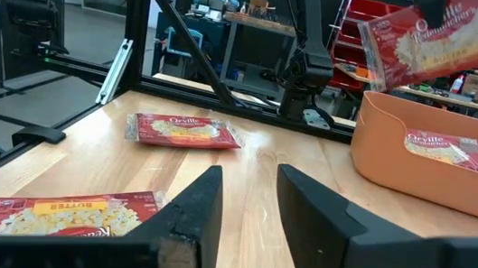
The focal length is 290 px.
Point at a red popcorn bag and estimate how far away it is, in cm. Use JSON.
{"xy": [157, 129], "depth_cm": 44.7}
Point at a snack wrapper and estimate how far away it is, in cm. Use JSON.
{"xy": [105, 215], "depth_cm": 26.7}
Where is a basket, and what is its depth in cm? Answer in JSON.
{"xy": [440, 182], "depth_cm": 42.4}
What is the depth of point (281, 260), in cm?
28.3
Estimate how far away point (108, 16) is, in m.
4.65
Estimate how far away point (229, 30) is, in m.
2.55
